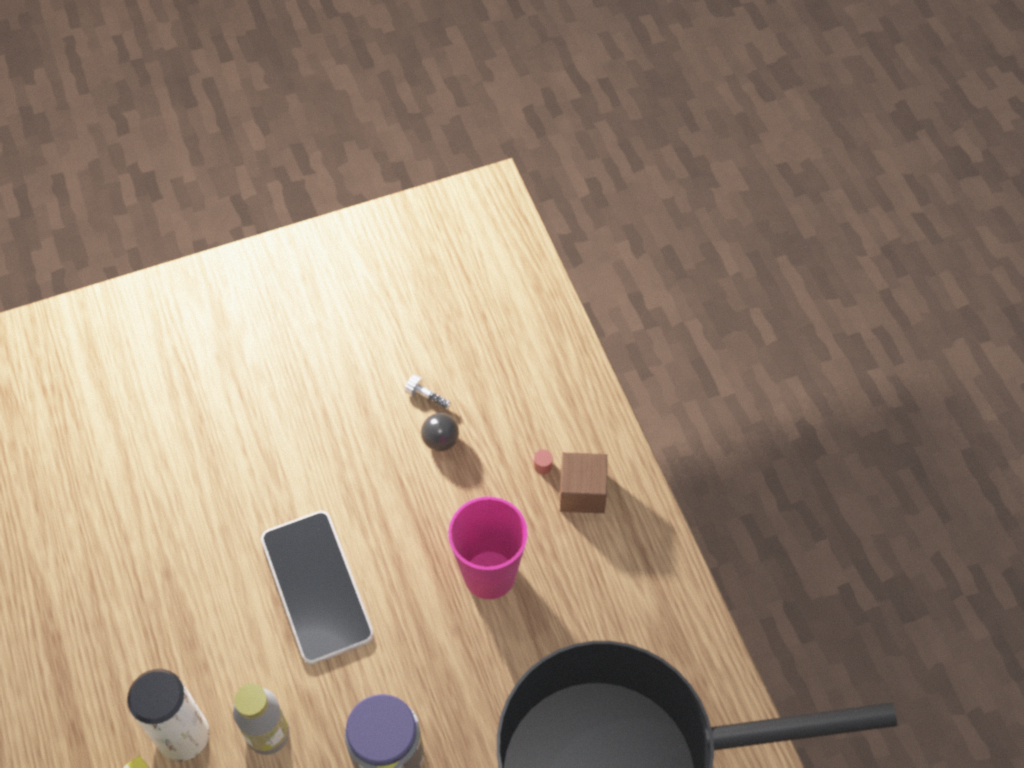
**At what distance from the camera does the cup at column 488, row 545 appear?
[A] 155 cm
[B] 89 cm**
A

**How much distance lies between the jar at column 384, row 734 and the bolt at column 418, row 388, point to point?
[A] 22 cm
[B] 84 cm
[C] 11 cm
[D] 42 cm**
D

**What's the difference between how far the ball at column 440, row 432 is and how far the jar at column 384, row 734 is from the camera?
[A] 14 cm
[B] 22 cm**
B

